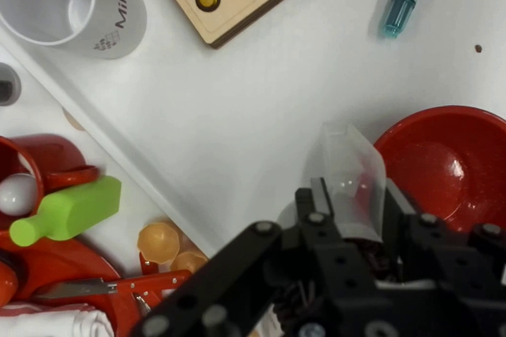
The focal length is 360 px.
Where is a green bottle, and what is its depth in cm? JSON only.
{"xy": [77, 206], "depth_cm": 32.1}
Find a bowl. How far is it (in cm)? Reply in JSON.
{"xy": [459, 157], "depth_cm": 35.6}
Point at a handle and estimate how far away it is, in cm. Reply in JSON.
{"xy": [82, 175], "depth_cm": 34.1}
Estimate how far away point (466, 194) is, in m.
0.361
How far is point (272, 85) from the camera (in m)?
0.359
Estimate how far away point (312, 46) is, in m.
0.353
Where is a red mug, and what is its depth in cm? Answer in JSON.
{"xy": [52, 156], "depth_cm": 34.4}
